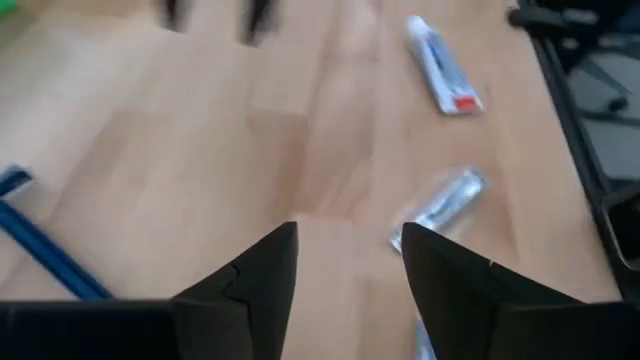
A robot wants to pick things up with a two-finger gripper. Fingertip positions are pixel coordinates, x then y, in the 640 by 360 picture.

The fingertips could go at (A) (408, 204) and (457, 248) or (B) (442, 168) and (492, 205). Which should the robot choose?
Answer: B

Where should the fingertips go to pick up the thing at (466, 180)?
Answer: [[403, 238], [485, 167]]

